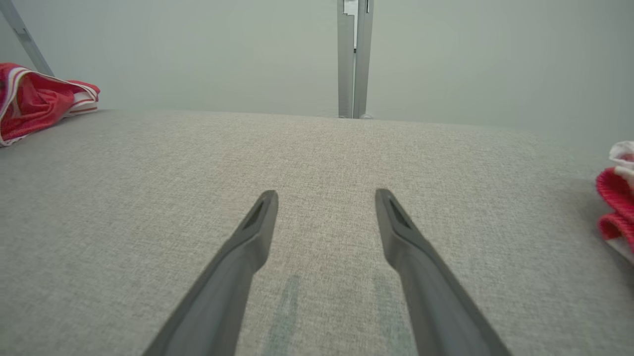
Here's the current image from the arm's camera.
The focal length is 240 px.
> Tell me how far into the scene point (515, 42) sits, measured from the camera.
478 mm
> From the camera, how far is point (167, 160)?
243 mm
> Which of point (341, 295) or point (61, 121) is the shorter distance from the camera?
point (341, 295)
